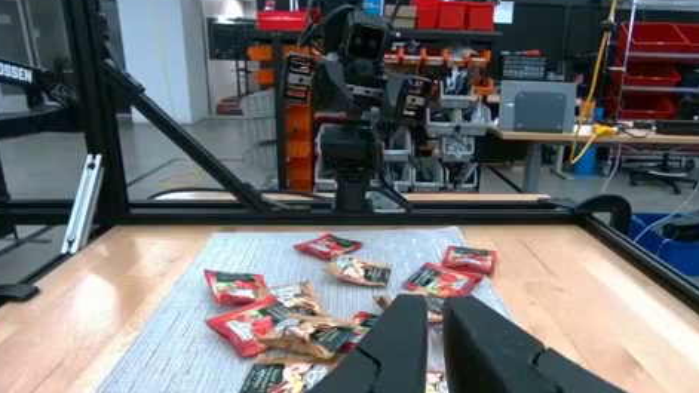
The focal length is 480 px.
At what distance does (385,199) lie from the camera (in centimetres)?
80.0

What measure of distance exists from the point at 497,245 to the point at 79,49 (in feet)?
2.038

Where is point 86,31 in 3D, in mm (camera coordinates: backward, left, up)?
(-658, 339, 213)

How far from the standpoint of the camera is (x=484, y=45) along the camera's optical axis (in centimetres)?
240.5

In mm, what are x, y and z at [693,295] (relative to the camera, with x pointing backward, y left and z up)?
(-485, -375, -108)

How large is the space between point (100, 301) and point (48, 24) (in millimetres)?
4712

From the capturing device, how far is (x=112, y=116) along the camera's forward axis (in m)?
0.700

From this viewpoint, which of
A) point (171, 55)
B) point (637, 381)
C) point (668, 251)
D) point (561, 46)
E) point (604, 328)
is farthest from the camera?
point (171, 55)

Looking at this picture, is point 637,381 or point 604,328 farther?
point 604,328

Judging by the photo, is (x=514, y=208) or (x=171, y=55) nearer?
(x=514, y=208)

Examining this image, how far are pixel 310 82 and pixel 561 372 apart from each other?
55.5cm

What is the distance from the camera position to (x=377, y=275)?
0.560 metres

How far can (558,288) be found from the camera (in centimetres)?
54.1

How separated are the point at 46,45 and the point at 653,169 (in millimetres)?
5160

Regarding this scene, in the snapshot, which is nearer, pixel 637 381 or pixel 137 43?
pixel 637 381

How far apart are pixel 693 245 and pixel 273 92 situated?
7.924 ft

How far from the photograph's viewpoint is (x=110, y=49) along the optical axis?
2.252 ft

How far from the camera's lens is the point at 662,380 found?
0.375m

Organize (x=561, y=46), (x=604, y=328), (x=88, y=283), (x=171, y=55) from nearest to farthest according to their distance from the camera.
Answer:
1. (x=604, y=328)
2. (x=88, y=283)
3. (x=561, y=46)
4. (x=171, y=55)

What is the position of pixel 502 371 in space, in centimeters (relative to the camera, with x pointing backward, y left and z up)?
(-6.4, -2.1, -2.5)

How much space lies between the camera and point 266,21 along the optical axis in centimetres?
263.6

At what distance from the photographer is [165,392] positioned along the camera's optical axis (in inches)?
14.43

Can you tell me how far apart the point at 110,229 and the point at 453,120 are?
5.976ft
